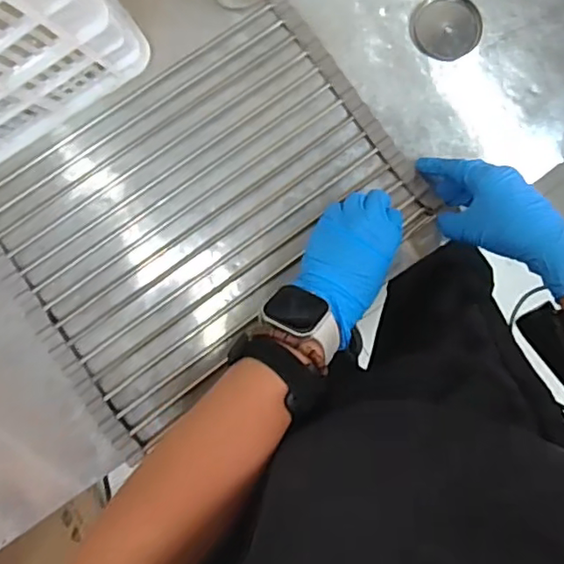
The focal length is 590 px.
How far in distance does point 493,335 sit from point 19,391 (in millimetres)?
459

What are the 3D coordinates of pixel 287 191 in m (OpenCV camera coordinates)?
(0.007, -0.090, 0.568)

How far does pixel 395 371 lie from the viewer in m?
0.519

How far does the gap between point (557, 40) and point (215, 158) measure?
1.196 ft

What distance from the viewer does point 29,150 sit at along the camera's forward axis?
0.574 metres

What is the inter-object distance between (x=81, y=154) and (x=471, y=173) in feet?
1.200

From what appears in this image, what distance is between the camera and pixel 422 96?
56.4 cm

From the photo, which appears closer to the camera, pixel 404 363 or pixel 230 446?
pixel 230 446

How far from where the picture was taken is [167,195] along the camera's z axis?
1.884ft

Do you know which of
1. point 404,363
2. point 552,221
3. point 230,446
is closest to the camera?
point 230,446

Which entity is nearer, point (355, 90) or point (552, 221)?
point (552, 221)

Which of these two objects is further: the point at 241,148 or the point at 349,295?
the point at 241,148

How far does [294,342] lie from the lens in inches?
17.56

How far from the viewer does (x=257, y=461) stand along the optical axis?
0.405 meters

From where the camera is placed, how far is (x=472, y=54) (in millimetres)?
551

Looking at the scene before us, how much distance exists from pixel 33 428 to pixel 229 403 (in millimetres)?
259

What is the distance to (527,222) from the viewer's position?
44.5 centimetres

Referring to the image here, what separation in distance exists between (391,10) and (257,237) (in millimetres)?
266

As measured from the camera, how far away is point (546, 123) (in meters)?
0.553

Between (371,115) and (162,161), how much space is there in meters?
0.207

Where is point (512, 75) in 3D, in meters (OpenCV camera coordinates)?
(0.235, -0.210, 0.551)

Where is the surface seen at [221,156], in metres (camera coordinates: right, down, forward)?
(-0.057, -0.123, 0.565)

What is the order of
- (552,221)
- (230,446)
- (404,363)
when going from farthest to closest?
(404,363) > (552,221) > (230,446)
